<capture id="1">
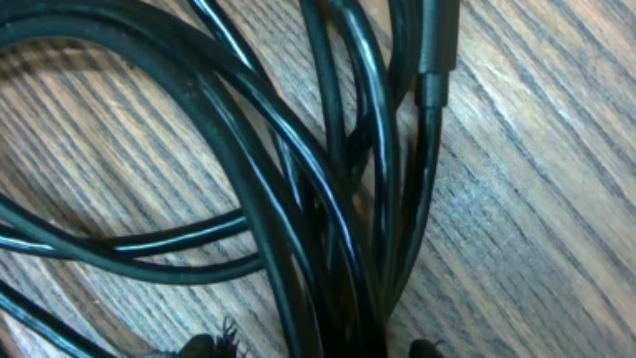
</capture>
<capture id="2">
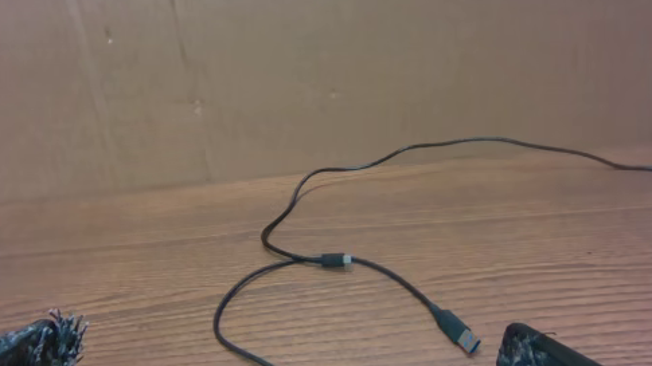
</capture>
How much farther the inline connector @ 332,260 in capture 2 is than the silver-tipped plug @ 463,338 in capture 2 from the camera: 98 mm.
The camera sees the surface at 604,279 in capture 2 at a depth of 381 mm.
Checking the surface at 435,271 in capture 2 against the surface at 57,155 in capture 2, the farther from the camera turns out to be the surface at 57,155 in capture 2.
